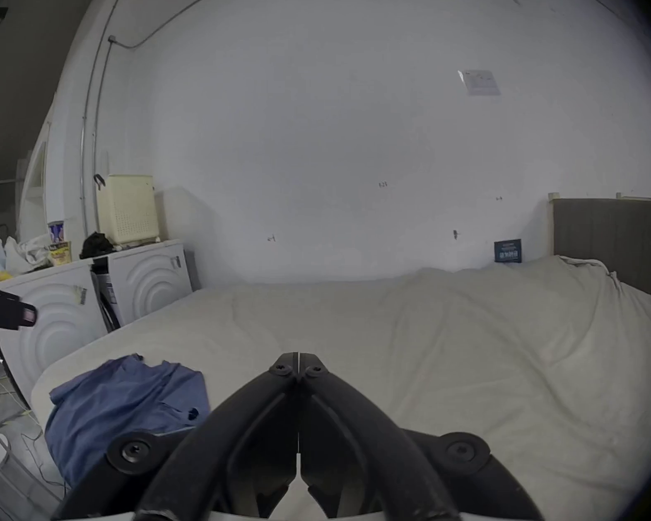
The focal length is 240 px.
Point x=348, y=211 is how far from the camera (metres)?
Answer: about 1.167 metres
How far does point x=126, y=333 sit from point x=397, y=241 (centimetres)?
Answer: about 128.2 centimetres
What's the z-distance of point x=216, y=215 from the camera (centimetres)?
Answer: about 136.4 centimetres
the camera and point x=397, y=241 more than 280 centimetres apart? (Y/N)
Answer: N
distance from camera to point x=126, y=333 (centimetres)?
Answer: about 66.6 centimetres
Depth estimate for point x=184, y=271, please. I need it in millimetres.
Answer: about 1304 millimetres
